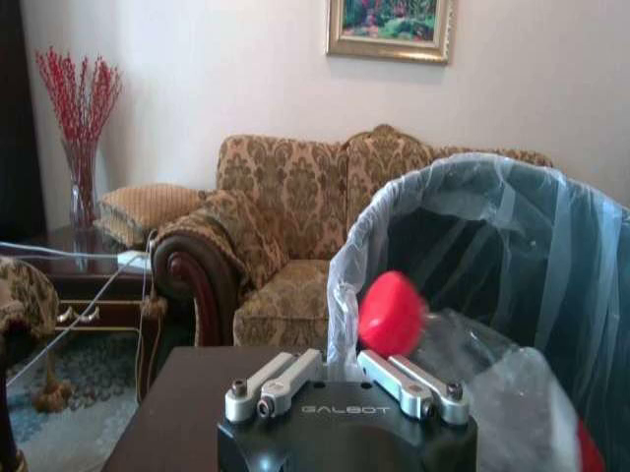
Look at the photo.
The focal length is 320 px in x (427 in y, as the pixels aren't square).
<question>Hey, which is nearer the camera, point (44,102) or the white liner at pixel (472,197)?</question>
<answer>The white liner at pixel (472,197)</answer>
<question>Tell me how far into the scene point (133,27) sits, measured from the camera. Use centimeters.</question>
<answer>Around 196.8 centimeters</answer>
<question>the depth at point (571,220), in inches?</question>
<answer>Around 10.5 inches</answer>
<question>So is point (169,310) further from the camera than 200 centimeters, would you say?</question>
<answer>No</answer>
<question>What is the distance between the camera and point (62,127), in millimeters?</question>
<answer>Around 1809 millimeters</answer>
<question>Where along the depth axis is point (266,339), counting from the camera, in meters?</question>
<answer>Around 1.278 meters</answer>
